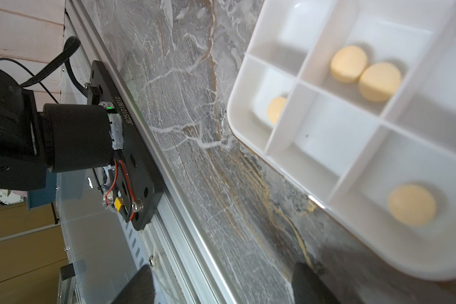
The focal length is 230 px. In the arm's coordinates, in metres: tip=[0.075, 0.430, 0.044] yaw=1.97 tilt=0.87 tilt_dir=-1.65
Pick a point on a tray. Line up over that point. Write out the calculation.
Tray: pixel (406, 117)
Where the gripper would land: (272, 249)
Gap right in the picture ≈ 0.050 m
Gap up in the picture ≈ 0.062 m
Picture right, in the arm's axes = (cos(yaw), sin(yaw)) = (cos(1.97), sin(1.97)) = (-0.389, 0.921)
Picture up, in the arm's axes = (-sin(yaw), cos(yaw)) = (-0.921, -0.389)
Move = gap right × picture right + gap up × picture up = 0.050 × (-0.389, 0.921) + 0.062 × (-0.921, -0.389) = (-0.077, 0.022) m
Target = tip + move = (0.075, 0.430) + (-0.077, 0.022) = (-0.002, 0.452) m
Distance to move = √((-0.077)² + 0.022²) = 0.080 m
Already lined up (within 0.02 m)? 0.080 ≥ 0.02, so no
